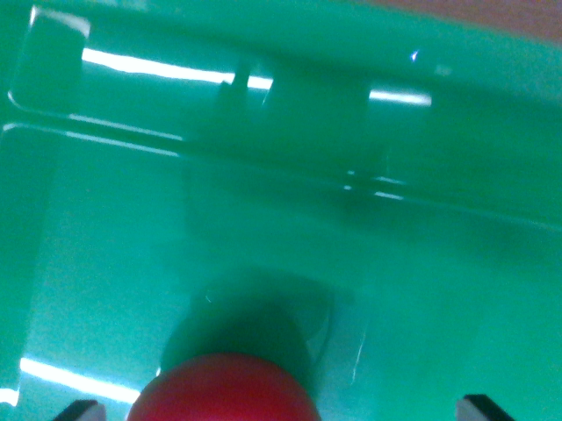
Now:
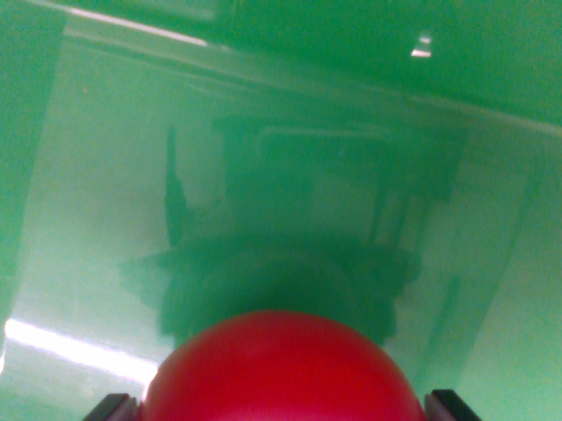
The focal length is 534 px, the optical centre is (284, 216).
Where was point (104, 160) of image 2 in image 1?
[101, 241]
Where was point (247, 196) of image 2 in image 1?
[208, 263]
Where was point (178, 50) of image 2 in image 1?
[153, 160]
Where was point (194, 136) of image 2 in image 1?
[167, 221]
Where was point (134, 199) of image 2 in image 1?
[124, 270]
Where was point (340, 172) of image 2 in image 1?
[277, 242]
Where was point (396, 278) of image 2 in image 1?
[324, 320]
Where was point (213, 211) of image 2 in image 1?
[184, 276]
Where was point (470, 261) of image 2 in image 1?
[378, 305]
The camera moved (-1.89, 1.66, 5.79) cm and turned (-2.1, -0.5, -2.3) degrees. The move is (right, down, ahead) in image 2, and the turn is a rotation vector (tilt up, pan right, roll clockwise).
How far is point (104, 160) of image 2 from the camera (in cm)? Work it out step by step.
Match in image 1: (101, 241)
Lens distortion: small
Without the rotation = (101, 241) rotated by (2.1, 0.5, 2.3) degrees = (106, 214)
Disparity in y = 214 - 160 = 54 px
Pixels from centre = 214 - 216 = -2 px
Depth = (focal length × move down - pixels from centre × move ahead) / disparity = (534 × 1.66 - (-2) × 5.79) / 54 = (886.44 - (-11.58)) / 54 = 898.02 / 54 = 16.6 cm
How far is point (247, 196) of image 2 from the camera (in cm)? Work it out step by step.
Match in image 1: (208, 263)
Lens distortion: small
Without the rotation = (208, 263) rotated by (2.1, 0.5, 2.3) degrees = (212, 240)
Disparity in y = 240 - 196 = 44 px
Pixels from centre = 240 - 216 = 24 px
Depth = (focal length × move down - pixels from centre × move ahead) / disparity = (534 × 1.66 - 24 × 5.79) / 44 = (886.44 - 138.96) / 44 = 747.48 / 44 = 17.0 cm
